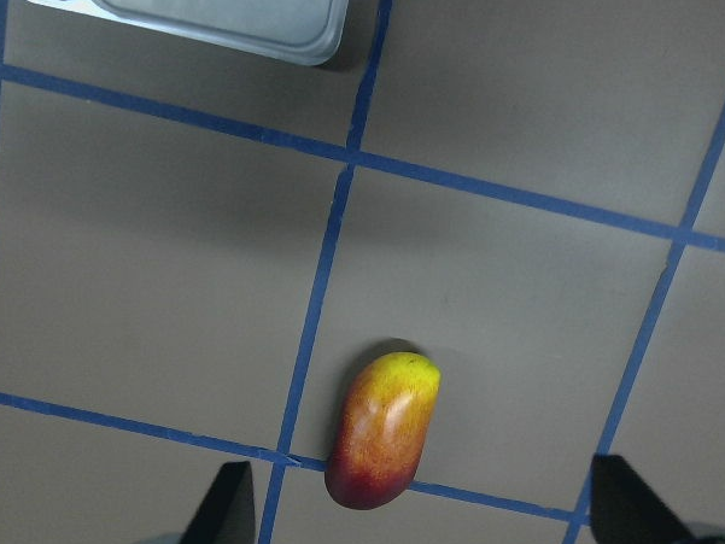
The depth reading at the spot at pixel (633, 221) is 38.8 cm.
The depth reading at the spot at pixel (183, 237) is 40.0 cm.
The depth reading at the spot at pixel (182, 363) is 42.5 cm.
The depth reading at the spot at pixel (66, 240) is 40.4 cm.
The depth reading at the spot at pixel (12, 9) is 36.4 cm.
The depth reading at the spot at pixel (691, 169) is 37.8 cm.
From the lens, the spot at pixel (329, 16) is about 32.8 cm away.
